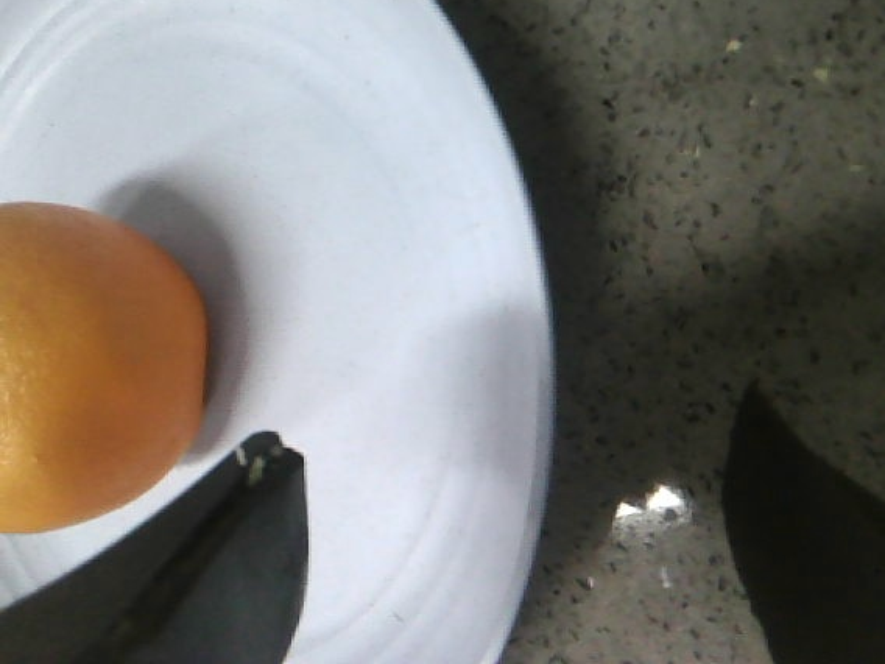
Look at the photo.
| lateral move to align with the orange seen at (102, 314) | 8.2 centimeters to the left |
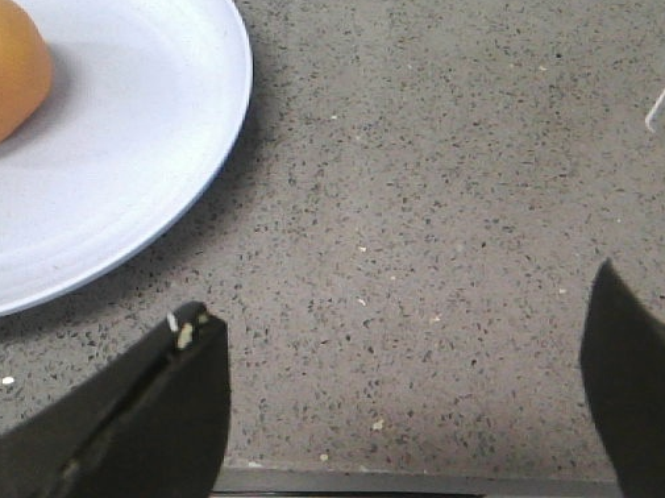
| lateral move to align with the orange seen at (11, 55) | 15.6 centimeters to the left |
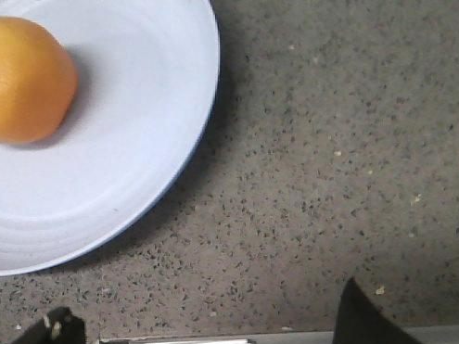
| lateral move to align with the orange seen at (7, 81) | 10.1 centimeters to the left |
